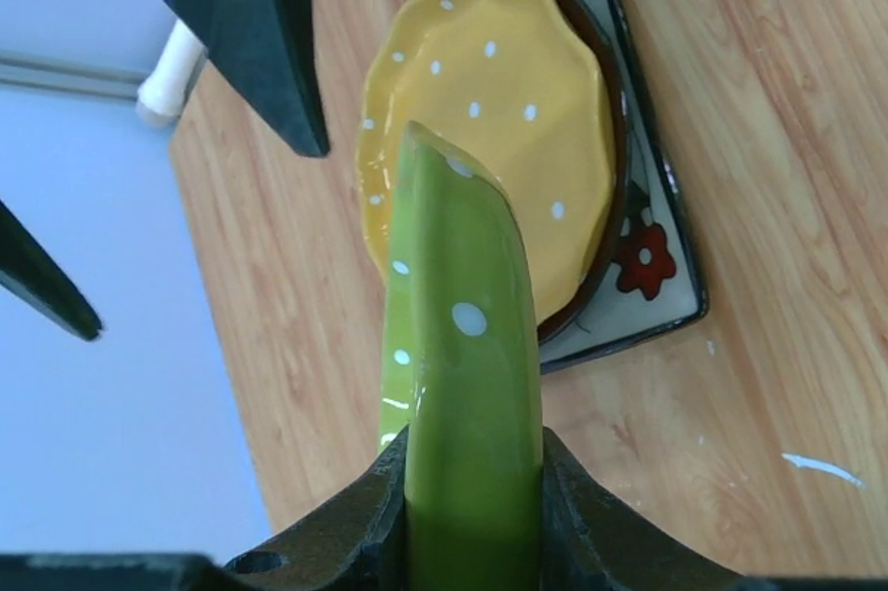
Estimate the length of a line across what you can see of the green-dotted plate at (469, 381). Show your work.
Actual span ≈ 2.3 cm
Edges: (410, 417), (539, 410)
Apparent span = √((539 − 410)² + (417 − 410)²) = 129 px
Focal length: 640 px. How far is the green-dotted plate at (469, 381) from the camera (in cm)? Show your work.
Depth = focal length × actual span / apparent span = 640 × 2.3 / 129 = 11.4 cm
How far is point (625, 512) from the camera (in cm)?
9.3
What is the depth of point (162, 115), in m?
0.75
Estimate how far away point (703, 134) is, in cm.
29.1
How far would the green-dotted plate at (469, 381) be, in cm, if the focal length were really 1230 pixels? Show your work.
Depth = focal length × actual span / apparent span = 1230 × 2.3 / 129 = 21.9 cm
